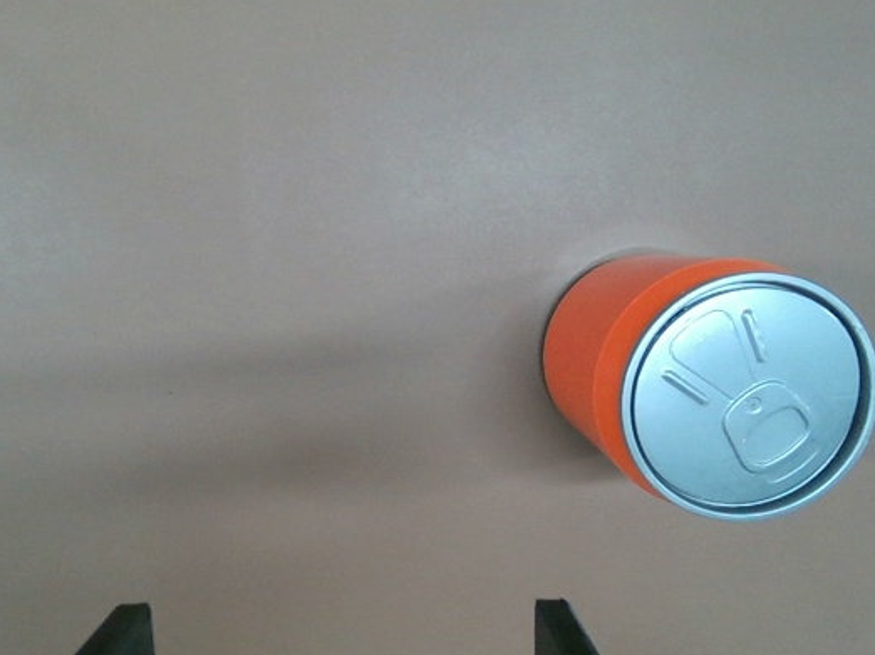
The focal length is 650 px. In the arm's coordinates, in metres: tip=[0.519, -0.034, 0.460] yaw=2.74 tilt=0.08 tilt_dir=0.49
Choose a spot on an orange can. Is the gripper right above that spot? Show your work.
Orange can: at (721, 376)
Going straight down, the gripper lands at: (397, 350)
Offset right in the picture ≈ 0.213 m
Offset up in the picture ≈ 0.012 m, ignoring height (the point only appears below the landing spot because of the viewpoint)
Picture right, in the arm's axes = (cos(yaw), sin(yaw)) = (cos(2.74), sin(2.74)) = (-0.920, 0.391)
Picture up, in the arm's axes = (-sin(yaw), cos(yaw)) = (-0.391, -0.920)
Move = offset right * picture right + offset up * picture up = 0.213 * (-0.920, 0.391) + 0.012 * (-0.391, -0.920) = (-0.201, 0.072) m
New position = tip + move = (0.519, -0.034) + (-0.201, 0.072) = (0.318, 0.038) m
Length of the move = sqrt((-0.201)^2 + 0.072^2) = 0.214 m
Lined up (within 0.02 m)? 0.214 >= 0.02, so no
